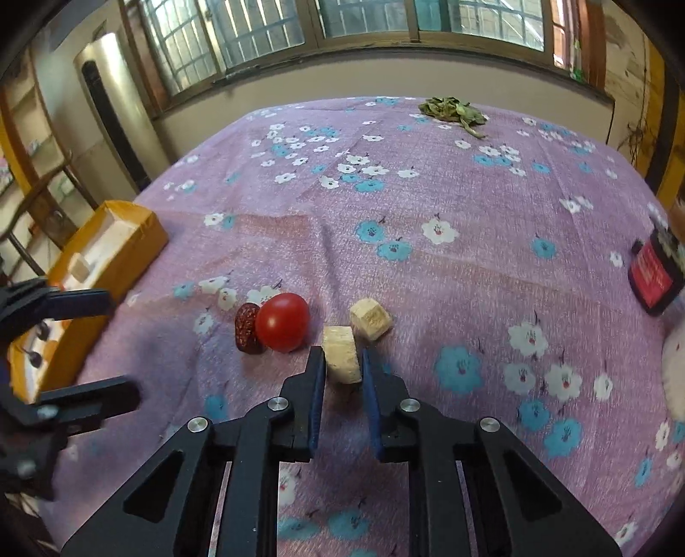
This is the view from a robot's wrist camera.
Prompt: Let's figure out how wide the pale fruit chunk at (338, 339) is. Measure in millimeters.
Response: About 14 mm across.

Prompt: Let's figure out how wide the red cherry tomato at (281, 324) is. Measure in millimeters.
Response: About 28 mm across.

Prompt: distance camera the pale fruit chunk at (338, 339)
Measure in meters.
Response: Its depth is about 0.116 m.

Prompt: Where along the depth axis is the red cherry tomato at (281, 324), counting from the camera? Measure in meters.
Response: Around 0.129 m.

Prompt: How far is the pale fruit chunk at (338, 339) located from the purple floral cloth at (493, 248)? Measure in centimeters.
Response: I get 12.8 cm.

